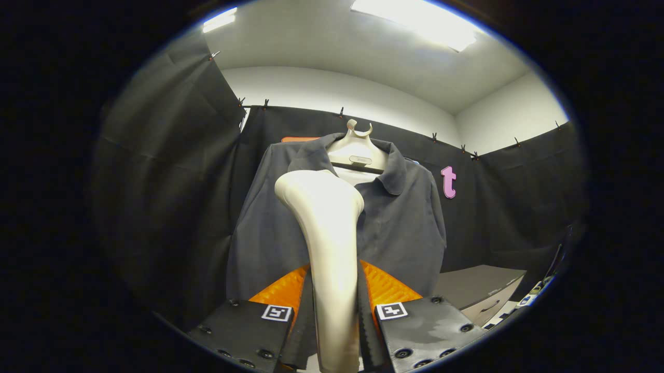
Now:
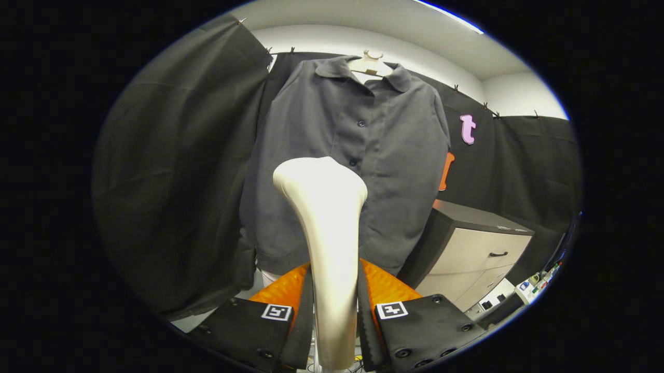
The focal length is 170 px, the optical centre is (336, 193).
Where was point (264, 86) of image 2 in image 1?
[235, 151]
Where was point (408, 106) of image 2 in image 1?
[403, 214]
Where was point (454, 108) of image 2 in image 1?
[433, 162]
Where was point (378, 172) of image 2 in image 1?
hidden
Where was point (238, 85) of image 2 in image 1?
[208, 151]
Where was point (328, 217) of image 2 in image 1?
moved
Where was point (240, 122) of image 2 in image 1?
[212, 196]
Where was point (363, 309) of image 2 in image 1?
on the gripper
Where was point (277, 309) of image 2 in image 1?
on the gripper
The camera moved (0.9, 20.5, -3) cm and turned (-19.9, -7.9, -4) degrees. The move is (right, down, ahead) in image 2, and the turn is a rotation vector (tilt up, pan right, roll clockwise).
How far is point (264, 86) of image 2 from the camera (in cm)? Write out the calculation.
In image 1: (235, 151)
Lens distortion: too large to triangulate
Depth by eye ≈ 97.0 cm
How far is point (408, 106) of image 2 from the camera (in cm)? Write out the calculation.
In image 1: (403, 214)
Lens distortion: too large to triangulate
Depth by eye ≈ 35.9 cm
